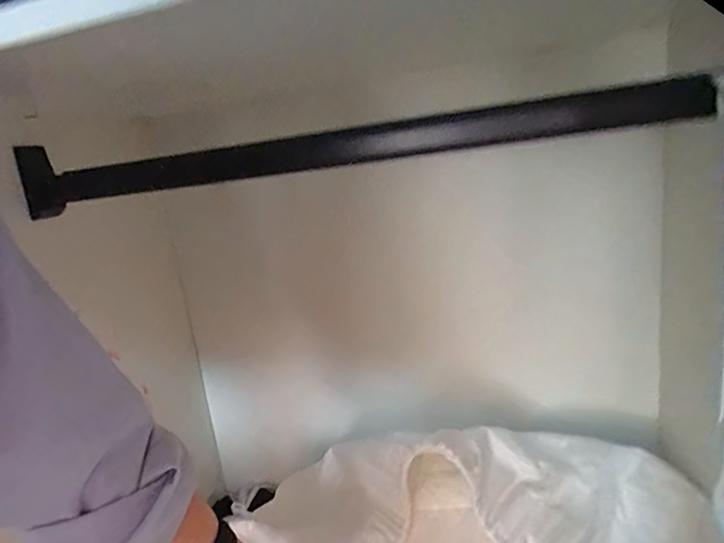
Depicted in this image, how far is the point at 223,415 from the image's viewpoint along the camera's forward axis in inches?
37.73

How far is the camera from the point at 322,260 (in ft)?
2.823

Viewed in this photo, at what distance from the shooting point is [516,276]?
0.680 m

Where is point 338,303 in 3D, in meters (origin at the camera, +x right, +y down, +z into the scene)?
(-0.042, 0.055, 0.886)

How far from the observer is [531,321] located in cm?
73.0

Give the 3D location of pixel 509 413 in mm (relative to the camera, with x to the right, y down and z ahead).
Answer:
(230, 224, 826)

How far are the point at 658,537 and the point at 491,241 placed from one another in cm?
34.9

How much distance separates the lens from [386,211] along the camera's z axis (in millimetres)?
726

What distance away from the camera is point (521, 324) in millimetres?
742

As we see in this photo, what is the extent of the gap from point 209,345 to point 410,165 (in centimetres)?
56.1

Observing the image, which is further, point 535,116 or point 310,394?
point 310,394

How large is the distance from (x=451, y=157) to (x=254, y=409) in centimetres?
62.2

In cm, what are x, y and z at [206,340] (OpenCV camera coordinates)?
(-30.1, 13.4, 96.6)

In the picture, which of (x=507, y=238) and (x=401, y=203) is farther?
(x=401, y=203)

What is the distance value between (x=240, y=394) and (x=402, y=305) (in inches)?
14.47

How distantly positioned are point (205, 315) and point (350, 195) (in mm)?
402

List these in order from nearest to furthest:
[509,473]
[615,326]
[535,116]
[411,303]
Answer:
[535,116] → [509,473] → [615,326] → [411,303]

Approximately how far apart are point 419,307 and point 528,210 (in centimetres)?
29.5

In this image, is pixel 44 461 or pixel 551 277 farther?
pixel 551 277

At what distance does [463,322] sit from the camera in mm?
793

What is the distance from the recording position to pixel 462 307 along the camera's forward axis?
2.540 feet

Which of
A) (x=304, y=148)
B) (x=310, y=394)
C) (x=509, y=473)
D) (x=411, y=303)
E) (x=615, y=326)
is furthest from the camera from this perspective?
(x=310, y=394)

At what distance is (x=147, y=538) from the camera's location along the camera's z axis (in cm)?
31.4
